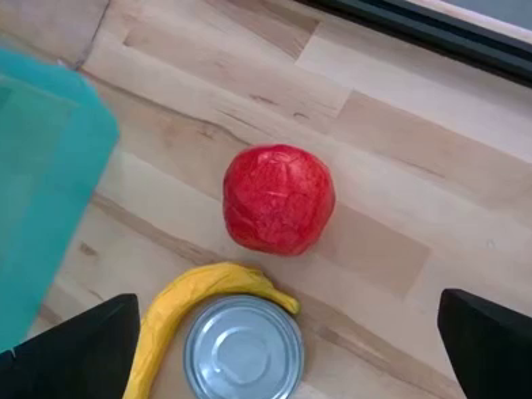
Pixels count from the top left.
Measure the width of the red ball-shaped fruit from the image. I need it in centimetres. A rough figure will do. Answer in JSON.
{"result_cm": 7}

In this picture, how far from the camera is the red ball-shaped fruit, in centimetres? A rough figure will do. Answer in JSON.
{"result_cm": 28}

